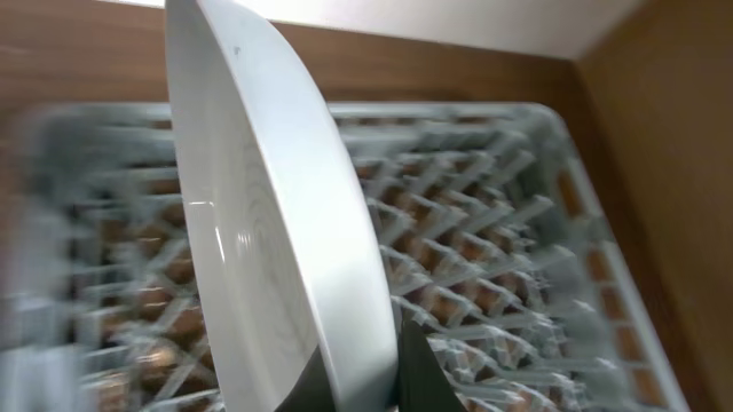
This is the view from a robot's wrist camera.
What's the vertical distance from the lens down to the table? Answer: 367 millimeters
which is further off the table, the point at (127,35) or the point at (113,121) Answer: The point at (113,121)
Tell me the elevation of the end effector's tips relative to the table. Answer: 271 millimeters
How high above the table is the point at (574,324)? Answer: 27 millimeters
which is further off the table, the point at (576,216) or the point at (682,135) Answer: The point at (682,135)
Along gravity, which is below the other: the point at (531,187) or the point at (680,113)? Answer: The point at (531,187)
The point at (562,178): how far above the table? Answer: 79 millimeters
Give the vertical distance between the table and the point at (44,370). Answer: 74 millimeters
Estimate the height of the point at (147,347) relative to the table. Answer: 0 millimeters
